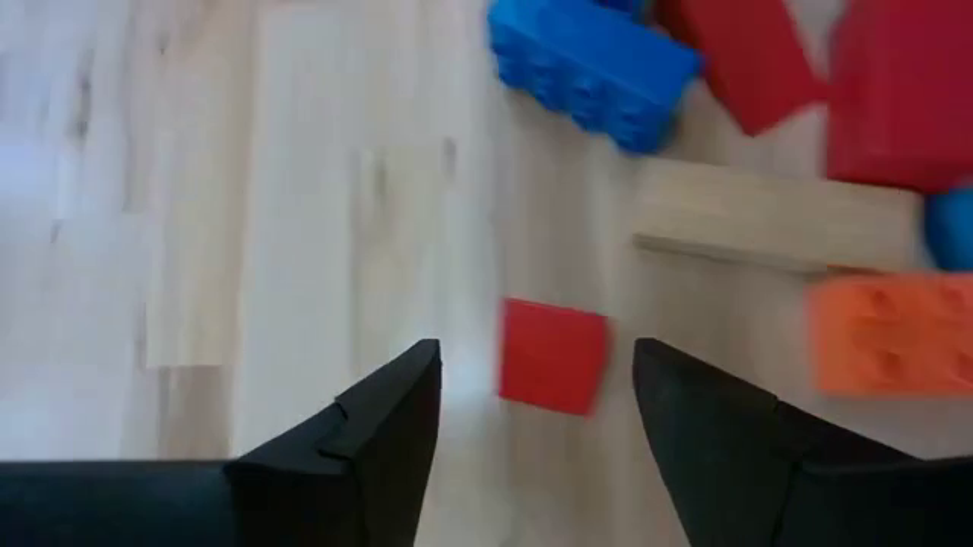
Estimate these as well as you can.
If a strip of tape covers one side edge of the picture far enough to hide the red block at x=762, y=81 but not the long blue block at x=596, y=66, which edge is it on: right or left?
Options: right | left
right
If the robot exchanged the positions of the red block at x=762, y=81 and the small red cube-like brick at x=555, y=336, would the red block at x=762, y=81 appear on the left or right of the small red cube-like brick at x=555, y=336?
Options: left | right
left
